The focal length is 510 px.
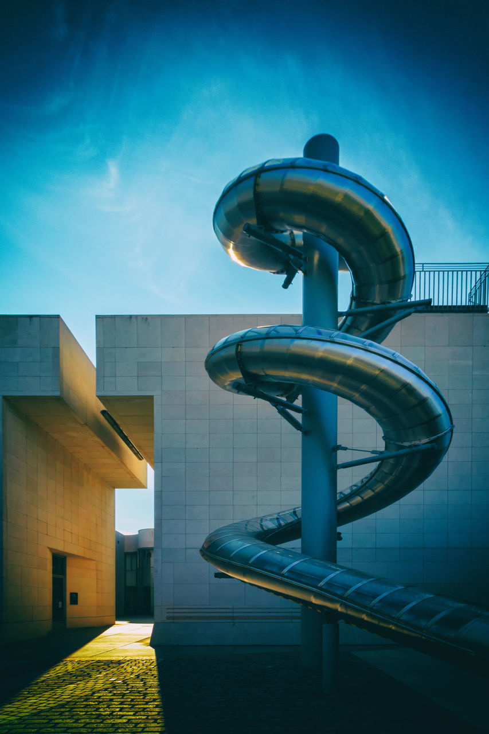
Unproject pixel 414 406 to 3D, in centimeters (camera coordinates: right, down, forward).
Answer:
(301, 71, 903)

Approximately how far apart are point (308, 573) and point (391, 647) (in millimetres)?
9078

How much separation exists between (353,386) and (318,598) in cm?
352

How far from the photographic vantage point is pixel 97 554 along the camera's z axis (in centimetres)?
3100

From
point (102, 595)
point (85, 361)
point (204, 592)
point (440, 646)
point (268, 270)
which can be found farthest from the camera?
point (102, 595)

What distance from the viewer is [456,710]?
8750 millimetres

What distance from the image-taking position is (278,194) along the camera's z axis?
383 inches

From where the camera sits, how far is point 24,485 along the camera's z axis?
19594 millimetres

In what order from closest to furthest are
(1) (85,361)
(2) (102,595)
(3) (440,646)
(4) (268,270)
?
(3) (440,646) < (4) (268,270) < (1) (85,361) < (2) (102,595)

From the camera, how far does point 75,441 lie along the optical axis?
2438cm

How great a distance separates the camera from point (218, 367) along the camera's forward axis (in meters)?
10.3

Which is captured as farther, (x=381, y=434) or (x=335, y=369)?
(x=381, y=434)

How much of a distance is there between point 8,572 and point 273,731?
1309 cm

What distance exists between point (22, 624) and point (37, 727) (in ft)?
38.9

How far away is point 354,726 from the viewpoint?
7.78 metres

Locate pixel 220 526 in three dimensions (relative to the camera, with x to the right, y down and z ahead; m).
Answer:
(-0.79, 5.34, 17.09)

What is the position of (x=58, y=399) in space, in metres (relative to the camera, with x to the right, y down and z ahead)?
(-6.71, 1.19, 18.38)

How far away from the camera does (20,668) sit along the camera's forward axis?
42.2ft

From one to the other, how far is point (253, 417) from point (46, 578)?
1129 centimetres

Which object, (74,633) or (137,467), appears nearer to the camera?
(74,633)

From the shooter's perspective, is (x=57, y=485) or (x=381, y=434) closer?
(x=381, y=434)

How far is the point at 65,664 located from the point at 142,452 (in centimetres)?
1516

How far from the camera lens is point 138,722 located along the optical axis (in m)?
8.16
